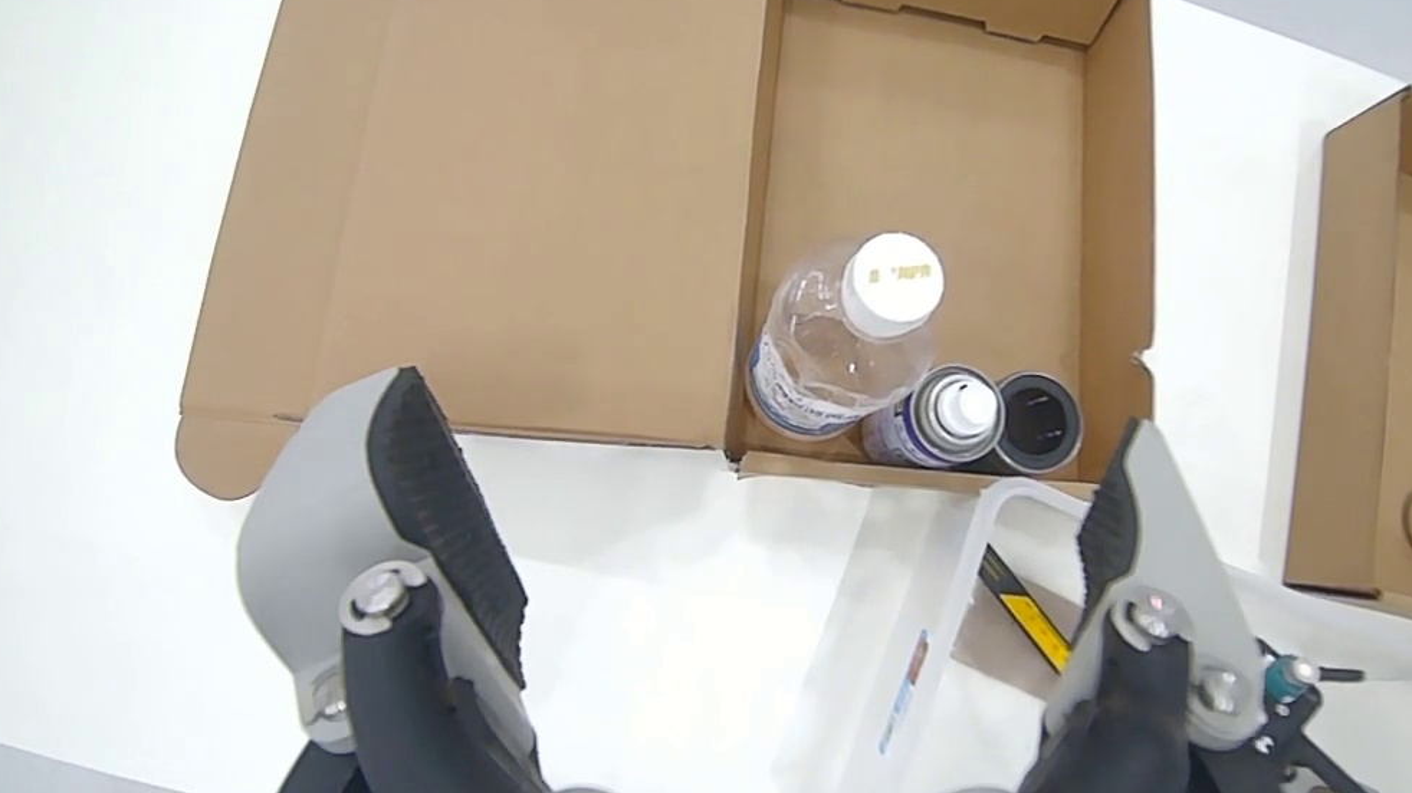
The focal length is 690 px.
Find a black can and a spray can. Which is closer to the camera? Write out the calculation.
Black can: pixel (1038, 418), depth ≈ 34.1 cm
Spray can: pixel (948, 402), depth ≈ 29.3 cm
Depths: 29.3 < 34.1
Closer: spray can
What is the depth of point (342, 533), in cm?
8.8
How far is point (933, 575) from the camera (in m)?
0.391
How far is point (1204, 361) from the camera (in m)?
0.436
